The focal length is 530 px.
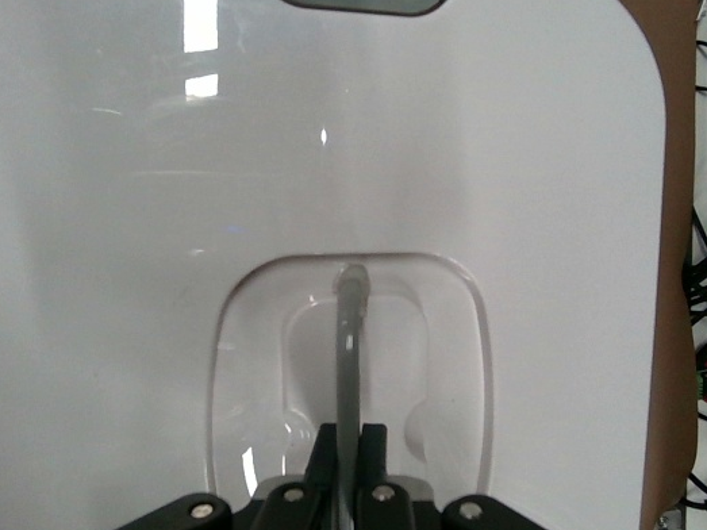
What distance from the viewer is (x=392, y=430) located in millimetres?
193

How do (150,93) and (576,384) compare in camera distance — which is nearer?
(150,93)

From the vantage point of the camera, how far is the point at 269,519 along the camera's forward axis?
0.352 feet

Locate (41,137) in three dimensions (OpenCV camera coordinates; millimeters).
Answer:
(-96, -39, 167)

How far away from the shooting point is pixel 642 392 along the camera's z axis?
0.639 ft

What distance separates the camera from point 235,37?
0.566ft

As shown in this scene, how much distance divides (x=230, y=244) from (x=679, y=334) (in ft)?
1.583

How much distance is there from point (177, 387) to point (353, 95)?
117mm

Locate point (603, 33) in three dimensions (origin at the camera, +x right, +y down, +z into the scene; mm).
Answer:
(87, -81, 177)

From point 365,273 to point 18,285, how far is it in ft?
0.365

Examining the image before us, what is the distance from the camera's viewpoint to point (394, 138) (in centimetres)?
18.2

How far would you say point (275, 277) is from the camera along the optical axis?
0.613 feet

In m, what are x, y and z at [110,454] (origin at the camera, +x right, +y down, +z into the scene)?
(-0.082, 0.064, 0.180)

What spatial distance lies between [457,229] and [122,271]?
0.378 feet

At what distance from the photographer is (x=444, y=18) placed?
177 millimetres

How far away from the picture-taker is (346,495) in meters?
0.135

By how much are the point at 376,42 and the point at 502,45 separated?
4.4cm

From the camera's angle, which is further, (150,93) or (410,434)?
(410,434)

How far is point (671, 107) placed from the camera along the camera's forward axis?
18.06 inches

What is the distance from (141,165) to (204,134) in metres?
0.023
